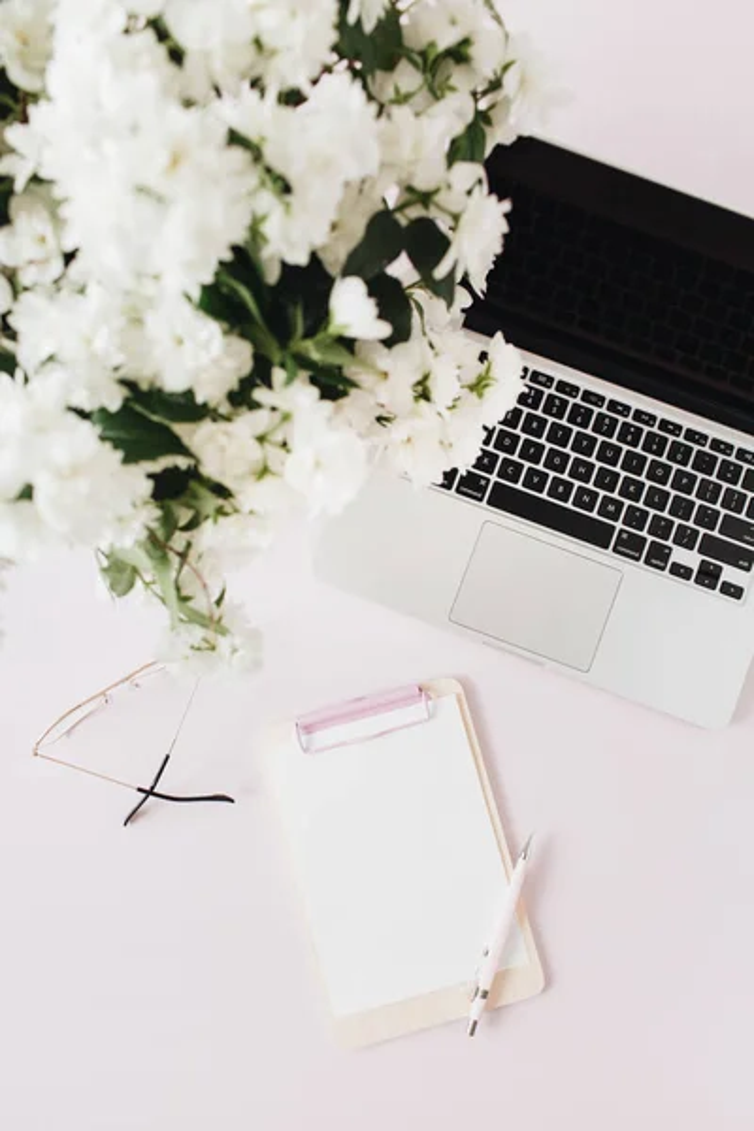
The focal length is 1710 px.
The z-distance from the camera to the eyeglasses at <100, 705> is 120.2cm.
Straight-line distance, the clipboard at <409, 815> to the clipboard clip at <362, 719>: 7.5cm.
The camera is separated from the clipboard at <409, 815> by 119.4cm.
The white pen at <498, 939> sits 117.6cm from the camera.
